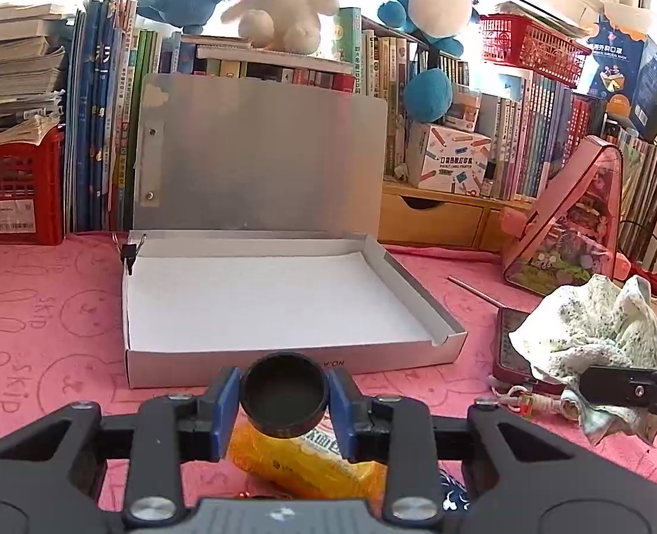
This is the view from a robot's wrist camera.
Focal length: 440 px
**Question:** Is the distance from the camera to the surface at x=402, y=3 smaller than the distance from the camera to the surface at x=199, y=437? Reply YES or NO.
**Answer:** NO

**Question:** Less than 100cm from the camera: is that where the surface at x=584, y=191 is? Reply YES or NO.
**Answer:** YES

**Question:** Please compare the surface at x=61, y=426 and the surface at x=282, y=168 and say which is nearer to the camera.
**Answer:** The surface at x=61, y=426 sits closer.

**Question:** How far back from the lens is the surface at x=57, y=340? (Unit: cm)
**Answer:** It's 31cm away.

